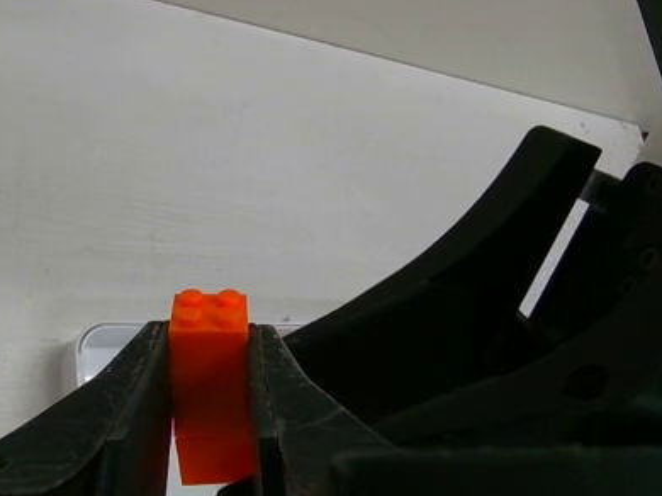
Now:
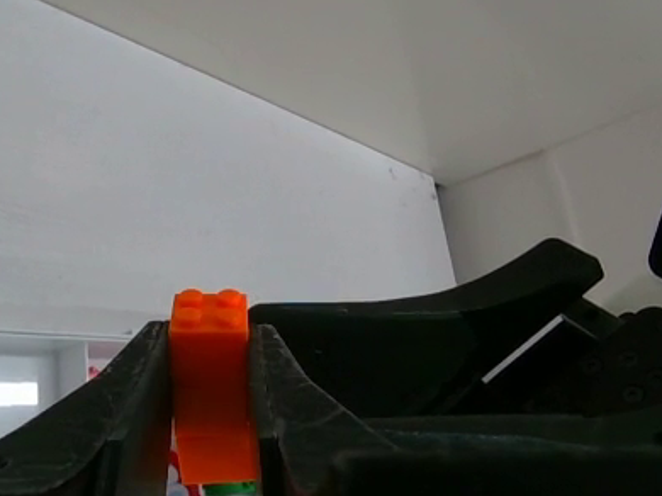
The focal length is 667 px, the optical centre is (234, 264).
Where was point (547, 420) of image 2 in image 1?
moved
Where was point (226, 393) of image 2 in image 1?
moved
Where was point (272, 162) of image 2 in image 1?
[437, 132]
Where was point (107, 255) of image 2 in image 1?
[265, 245]
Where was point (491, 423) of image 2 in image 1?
moved
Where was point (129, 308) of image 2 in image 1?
[291, 294]
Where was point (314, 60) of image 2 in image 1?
[473, 17]
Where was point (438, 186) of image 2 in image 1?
[647, 134]
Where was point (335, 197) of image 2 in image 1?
hidden
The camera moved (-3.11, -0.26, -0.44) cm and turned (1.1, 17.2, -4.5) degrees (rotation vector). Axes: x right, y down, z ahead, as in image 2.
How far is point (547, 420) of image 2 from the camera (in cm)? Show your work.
In image 1: it moved, so can't triangulate
Depth ≈ 14.6 cm
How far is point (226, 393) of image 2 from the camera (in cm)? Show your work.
In image 1: it moved, so can't triangulate
Depth ≈ 13.6 cm
